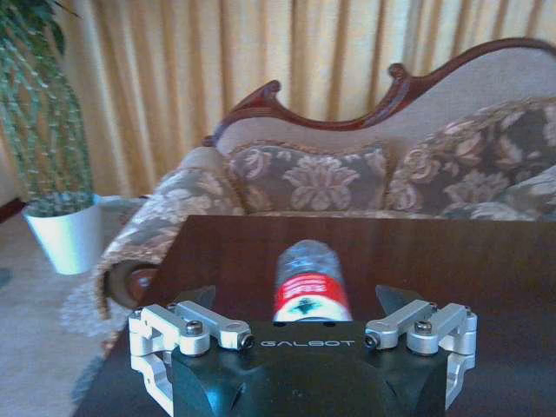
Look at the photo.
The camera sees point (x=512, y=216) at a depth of 1.20 m.
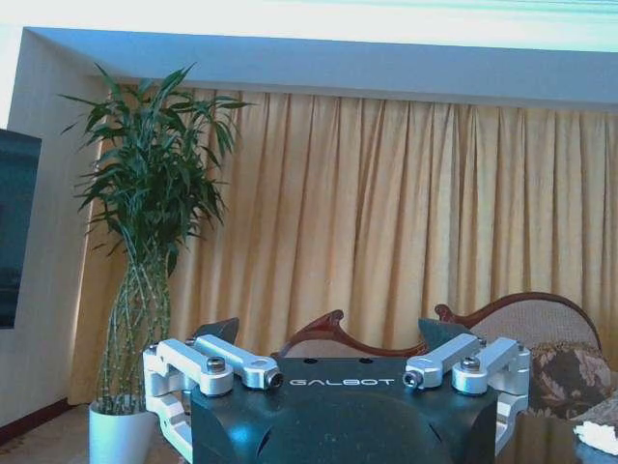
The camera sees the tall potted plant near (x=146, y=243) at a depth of 1.97 m.
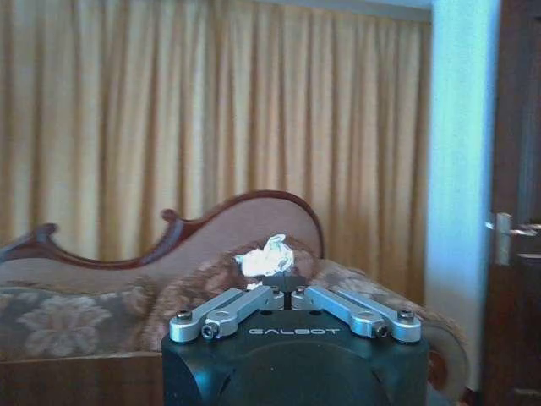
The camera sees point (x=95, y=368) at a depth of 0.47 m.
